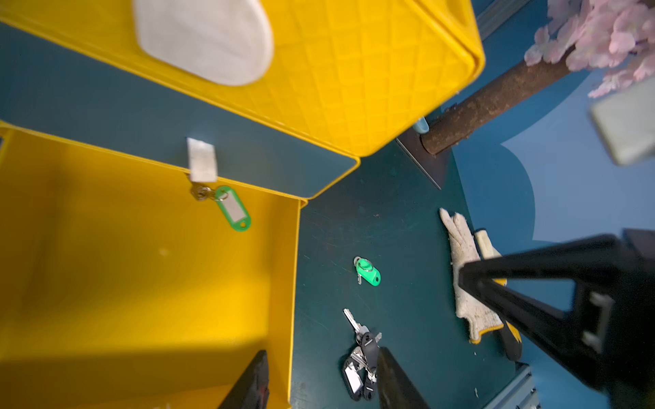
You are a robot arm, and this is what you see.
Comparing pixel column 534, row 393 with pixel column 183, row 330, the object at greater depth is pixel column 534, row 393.
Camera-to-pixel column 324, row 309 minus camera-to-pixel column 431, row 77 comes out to 181 millimetres.
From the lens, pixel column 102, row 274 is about 177 millimetres away.
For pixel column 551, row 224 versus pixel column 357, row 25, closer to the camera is pixel column 357, row 25.
